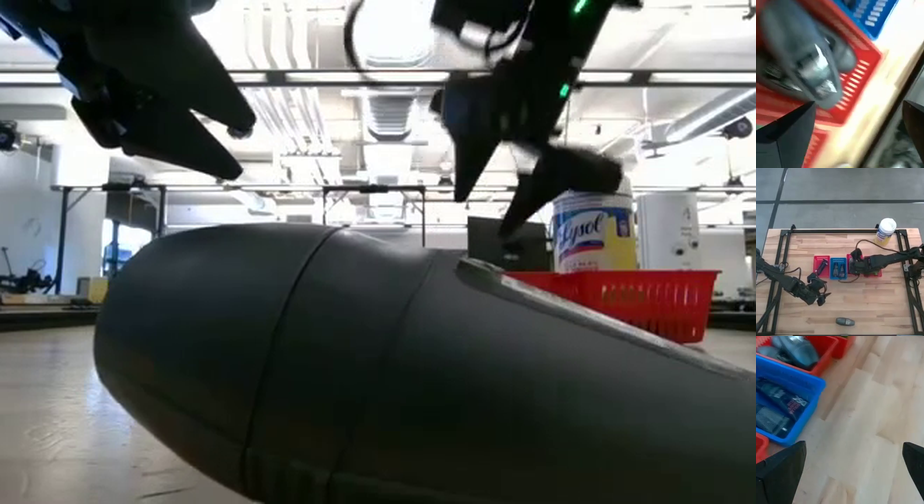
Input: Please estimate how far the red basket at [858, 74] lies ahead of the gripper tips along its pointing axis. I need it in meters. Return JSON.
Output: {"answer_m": 0.108}
